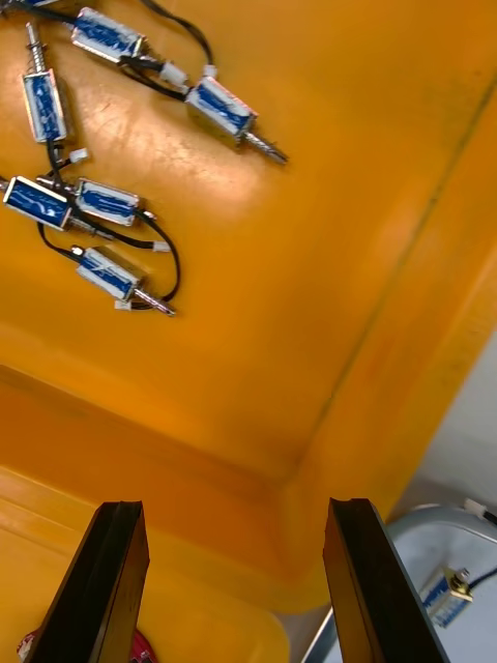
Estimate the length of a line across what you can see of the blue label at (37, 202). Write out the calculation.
True span ≈ 1.4 cm
Opposite edges: (31, 216), (44, 189)
Span in the image = √((44 - 31)² + (216 - 189)²) = 30 px
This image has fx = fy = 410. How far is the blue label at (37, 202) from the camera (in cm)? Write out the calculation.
Depth = focal length · true span / span in the image = 410 · 1.4 / 30 = 19.1 cm
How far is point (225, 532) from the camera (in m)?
0.183
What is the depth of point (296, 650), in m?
0.249
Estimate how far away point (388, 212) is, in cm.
20.2
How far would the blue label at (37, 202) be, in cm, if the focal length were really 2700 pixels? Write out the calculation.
Depth = focal length · true span / span in the image = 2700 · 1.4 / 30 = 126.0 cm
